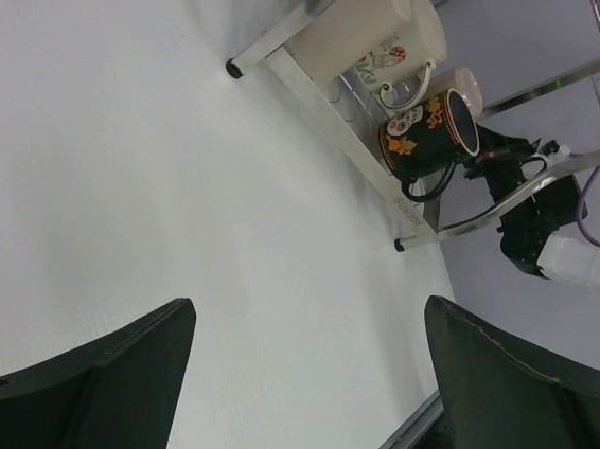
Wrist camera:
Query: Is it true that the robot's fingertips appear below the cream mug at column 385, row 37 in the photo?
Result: yes
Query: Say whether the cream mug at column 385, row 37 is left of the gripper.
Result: no
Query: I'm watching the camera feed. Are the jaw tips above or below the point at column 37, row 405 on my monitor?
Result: above
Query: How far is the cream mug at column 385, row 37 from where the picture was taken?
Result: about 48.2 centimetres
